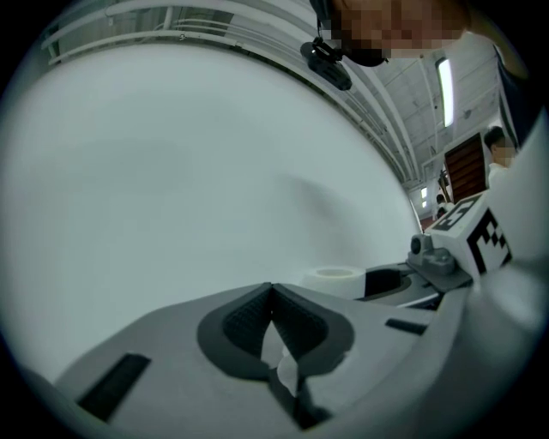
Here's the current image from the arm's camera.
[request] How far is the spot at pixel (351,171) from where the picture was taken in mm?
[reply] Around 393 millimetres.
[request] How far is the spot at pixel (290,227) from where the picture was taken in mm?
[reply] Around 193 millimetres.
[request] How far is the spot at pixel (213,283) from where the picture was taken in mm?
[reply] Around 123 millimetres.
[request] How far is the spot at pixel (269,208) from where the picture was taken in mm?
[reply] Around 186 millimetres.
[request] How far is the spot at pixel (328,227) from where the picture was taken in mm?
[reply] Around 235 millimetres.
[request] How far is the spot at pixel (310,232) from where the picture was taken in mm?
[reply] Around 210 millimetres.
